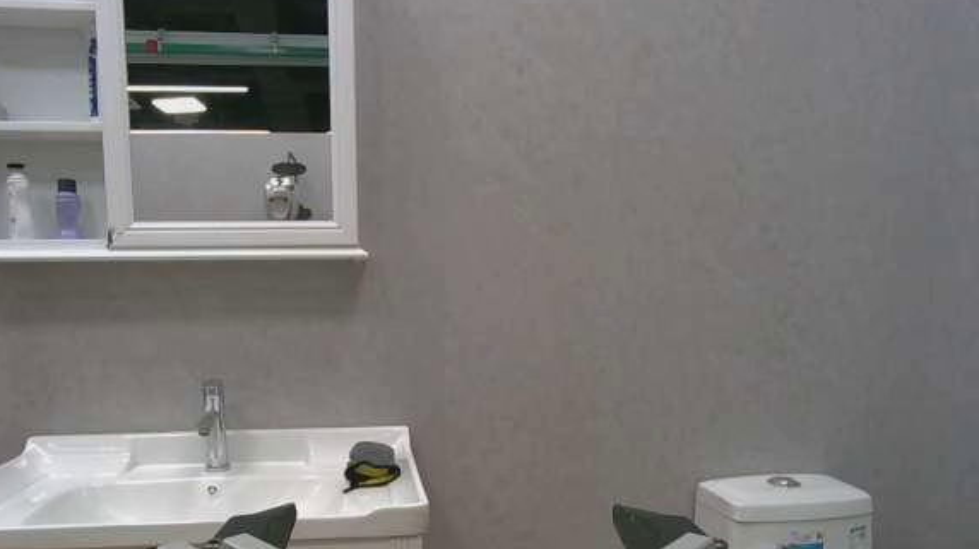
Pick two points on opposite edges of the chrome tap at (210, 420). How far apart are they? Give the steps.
Real size ≈ 19.2 cm
Edge pixels: (208, 380), (214, 470)
Size in pixels = √((214 − 208)² + (470 − 380)²) = 90 px
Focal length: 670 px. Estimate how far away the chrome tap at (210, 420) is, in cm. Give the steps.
Depth = focal length × real size / size in pixels = 670 × 19.2 / 90 = 142.9 cm
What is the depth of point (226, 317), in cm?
141.5
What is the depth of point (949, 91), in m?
1.47
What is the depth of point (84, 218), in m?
1.35
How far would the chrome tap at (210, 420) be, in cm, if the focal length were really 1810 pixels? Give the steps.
Depth = focal length × real size / size in pixels = 1810 × 19.2 / 90 = 386.1 cm
